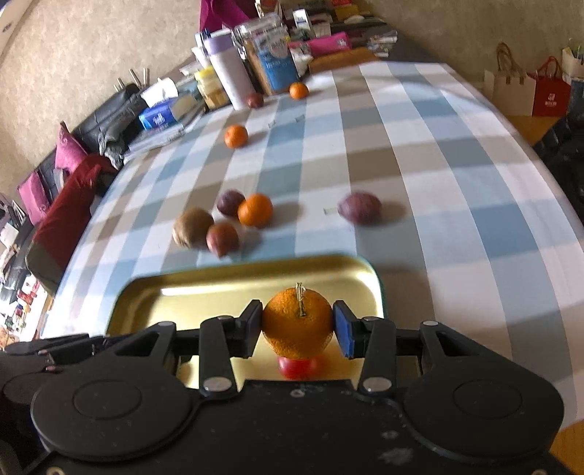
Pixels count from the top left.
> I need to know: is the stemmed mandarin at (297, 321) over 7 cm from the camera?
yes
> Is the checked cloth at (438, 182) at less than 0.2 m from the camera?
no
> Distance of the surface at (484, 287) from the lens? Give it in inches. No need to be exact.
The camera is 8 in from the surface at (484, 287).
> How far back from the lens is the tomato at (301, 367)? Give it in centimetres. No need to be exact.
The depth is 17 cm.
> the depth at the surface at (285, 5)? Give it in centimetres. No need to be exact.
112 cm or so.
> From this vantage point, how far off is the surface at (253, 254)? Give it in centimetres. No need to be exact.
Roughly 30 cm from the viewpoint.
